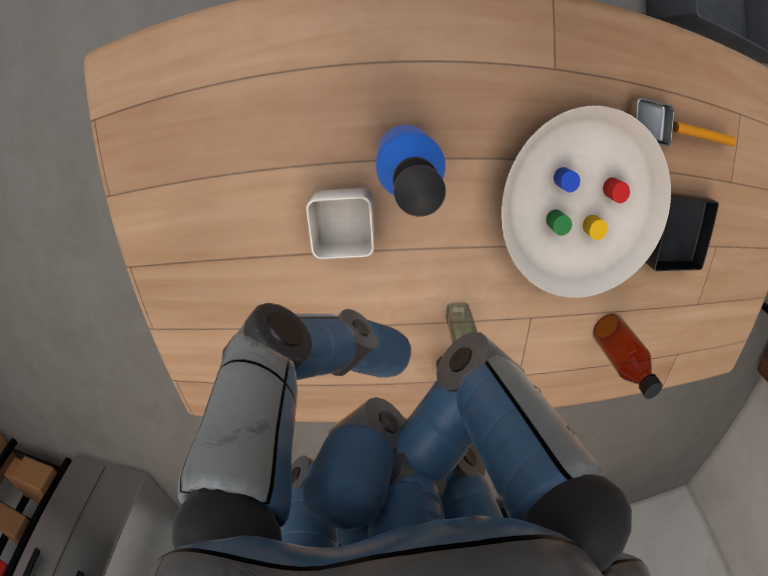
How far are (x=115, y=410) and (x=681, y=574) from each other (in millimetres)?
4407

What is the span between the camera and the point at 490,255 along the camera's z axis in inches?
19.51

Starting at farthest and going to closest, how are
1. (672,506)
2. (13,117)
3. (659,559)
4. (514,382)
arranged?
(672,506)
(659,559)
(13,117)
(514,382)

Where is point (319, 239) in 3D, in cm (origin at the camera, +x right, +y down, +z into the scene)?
(-8.4, -6.3, 47.7)

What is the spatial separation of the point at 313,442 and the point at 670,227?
185.2cm

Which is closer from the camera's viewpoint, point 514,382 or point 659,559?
point 514,382

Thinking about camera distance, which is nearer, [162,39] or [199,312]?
[162,39]

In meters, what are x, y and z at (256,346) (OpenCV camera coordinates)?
(-0.024, 0.011, 0.066)

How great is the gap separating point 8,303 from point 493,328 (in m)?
2.61

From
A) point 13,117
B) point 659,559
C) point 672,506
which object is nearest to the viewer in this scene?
point 13,117

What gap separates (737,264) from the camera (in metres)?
0.49

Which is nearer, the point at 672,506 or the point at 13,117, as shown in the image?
the point at 13,117

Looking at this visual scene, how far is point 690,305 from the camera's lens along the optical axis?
1.761 feet

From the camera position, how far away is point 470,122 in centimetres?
41.0

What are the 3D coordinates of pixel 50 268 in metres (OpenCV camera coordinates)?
(-1.666, -0.097, 1.342)

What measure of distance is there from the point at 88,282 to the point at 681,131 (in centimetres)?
207.8

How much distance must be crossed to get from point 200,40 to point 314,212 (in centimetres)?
27.3

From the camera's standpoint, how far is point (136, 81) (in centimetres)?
36.9

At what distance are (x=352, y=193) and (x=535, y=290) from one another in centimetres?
30.1

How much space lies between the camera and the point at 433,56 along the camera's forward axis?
372 millimetres

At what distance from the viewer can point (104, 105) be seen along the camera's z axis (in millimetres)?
379

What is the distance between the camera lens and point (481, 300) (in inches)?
20.88

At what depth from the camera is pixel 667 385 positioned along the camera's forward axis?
637mm
